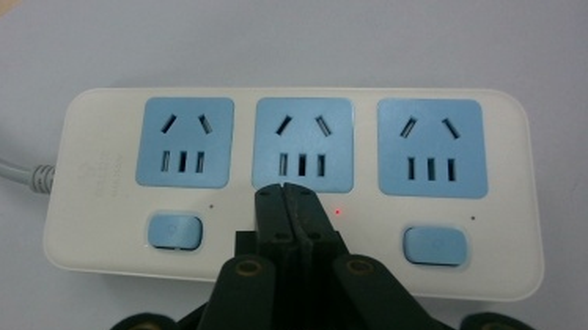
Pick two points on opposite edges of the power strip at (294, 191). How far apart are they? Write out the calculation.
True size ≈ 16.4 cm
Endpoints: (54, 189), (535, 195)
Size in the image = sqrt((535 - 54)^2 + (195 - 189)^2) = 481 px
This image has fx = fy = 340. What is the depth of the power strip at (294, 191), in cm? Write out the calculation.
Depth = focal length * true size / size in the image = 340 * 16.4 / 481 = 11.6 cm
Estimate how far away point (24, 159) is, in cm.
16.4
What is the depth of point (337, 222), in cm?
11.2
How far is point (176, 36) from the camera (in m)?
0.171
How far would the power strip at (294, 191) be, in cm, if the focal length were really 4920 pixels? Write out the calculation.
Depth = focal length * true size / size in the image = 4920 * 16.4 / 481 = 167.8 cm
